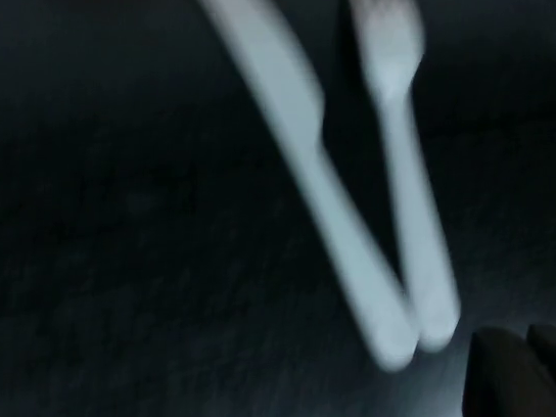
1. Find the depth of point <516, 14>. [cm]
36 cm.
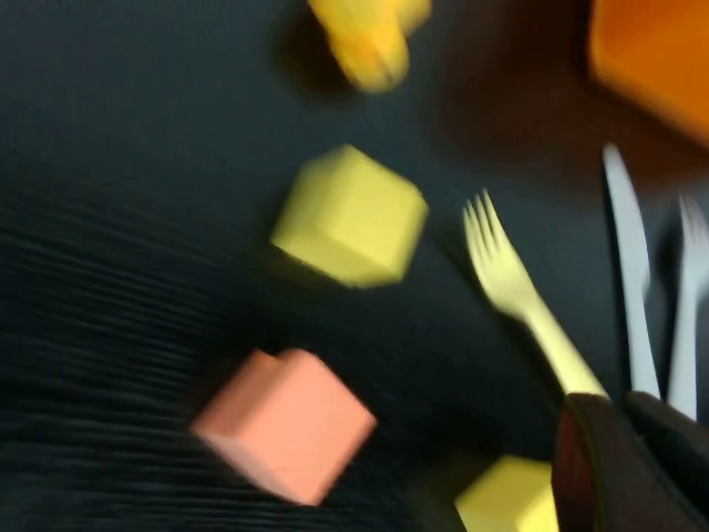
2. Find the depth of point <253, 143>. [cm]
26 cm.
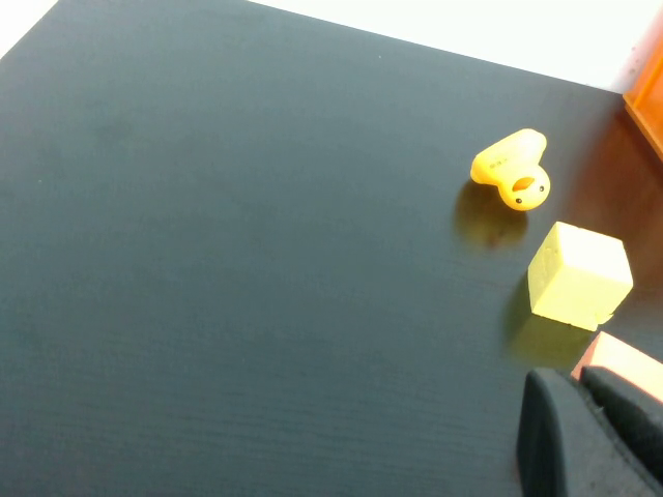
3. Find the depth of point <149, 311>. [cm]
27 cm.
